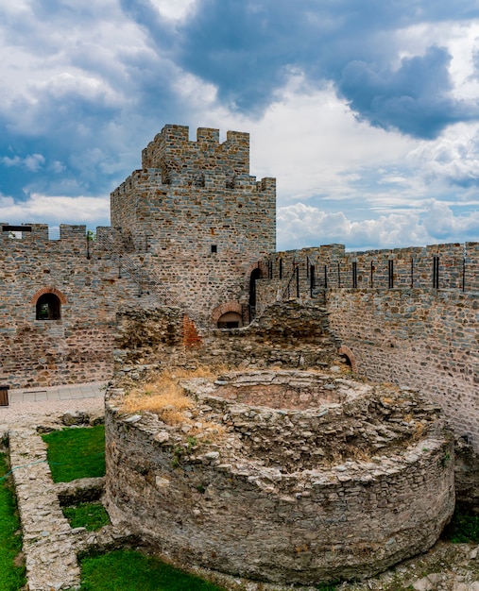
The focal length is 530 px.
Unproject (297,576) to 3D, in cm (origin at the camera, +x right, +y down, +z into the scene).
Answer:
(74, 360, 682)

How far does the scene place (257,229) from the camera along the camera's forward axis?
2088cm

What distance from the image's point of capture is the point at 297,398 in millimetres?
10336

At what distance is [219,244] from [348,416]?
12636mm

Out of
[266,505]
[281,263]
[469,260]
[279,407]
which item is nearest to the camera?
[266,505]

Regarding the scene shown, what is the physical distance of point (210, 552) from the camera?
7082 mm

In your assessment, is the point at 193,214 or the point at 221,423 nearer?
the point at 221,423

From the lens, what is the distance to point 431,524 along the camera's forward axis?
7.57m

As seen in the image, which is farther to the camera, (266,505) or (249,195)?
(249,195)

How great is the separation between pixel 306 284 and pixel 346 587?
11529 millimetres

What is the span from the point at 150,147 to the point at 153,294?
6548 millimetres

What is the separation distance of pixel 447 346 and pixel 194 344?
216 inches

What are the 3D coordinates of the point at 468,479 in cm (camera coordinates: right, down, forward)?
(408, 328, 948)

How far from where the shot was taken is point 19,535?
26.9 ft

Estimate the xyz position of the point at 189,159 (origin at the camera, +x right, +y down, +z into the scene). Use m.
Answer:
(-1.89, -5.17, 20.12)

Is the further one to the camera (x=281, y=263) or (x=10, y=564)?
(x=281, y=263)

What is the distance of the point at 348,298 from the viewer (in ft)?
45.4

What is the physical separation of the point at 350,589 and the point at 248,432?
247 centimetres

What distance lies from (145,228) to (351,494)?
46.4ft

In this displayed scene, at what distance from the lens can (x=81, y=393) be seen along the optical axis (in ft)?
54.2

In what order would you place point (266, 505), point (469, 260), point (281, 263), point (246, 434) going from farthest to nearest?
point (281, 263) → point (469, 260) → point (246, 434) → point (266, 505)

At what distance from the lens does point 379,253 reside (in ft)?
47.5

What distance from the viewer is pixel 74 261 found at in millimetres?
17719
